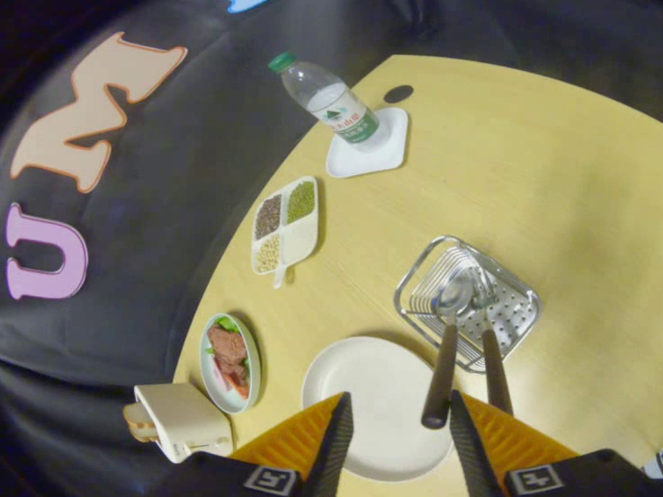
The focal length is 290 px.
1. In this picture, how far from the camera is the point at (x=277, y=315)?
443 mm
2. Which one is farther, camera-wise: the point at (x=565, y=148) or the point at (x=291, y=128)?
the point at (x=291, y=128)
3. Checking: how far is the point at (x=293, y=187) from my camera right now?
518 mm
